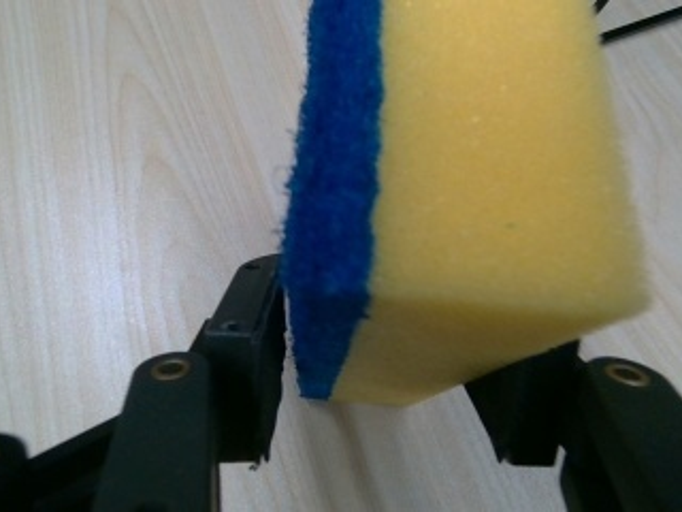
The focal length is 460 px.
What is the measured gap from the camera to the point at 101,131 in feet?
0.584

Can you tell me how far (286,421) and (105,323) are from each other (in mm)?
68

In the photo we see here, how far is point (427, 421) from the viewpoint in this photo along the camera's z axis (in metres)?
0.144

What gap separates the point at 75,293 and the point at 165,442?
12.1 centimetres

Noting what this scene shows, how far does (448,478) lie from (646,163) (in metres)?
0.140

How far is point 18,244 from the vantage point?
0.522 feet

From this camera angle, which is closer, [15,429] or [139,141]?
[15,429]

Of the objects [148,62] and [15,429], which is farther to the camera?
[148,62]

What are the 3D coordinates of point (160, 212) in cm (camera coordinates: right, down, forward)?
(-6.6, -1.6, 16.6)

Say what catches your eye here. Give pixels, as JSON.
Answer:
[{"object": "sponge", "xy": [467, 193]}]

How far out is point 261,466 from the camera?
0.137m

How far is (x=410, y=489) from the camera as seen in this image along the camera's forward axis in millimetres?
137

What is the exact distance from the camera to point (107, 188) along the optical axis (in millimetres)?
169

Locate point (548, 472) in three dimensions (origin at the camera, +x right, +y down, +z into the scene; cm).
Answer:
(6.2, 6.5, 14.0)

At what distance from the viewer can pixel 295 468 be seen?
5.40 inches

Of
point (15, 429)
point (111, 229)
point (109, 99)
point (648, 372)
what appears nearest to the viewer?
point (648, 372)

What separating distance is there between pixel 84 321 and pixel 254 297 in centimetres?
9.8

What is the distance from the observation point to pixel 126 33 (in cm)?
19.7
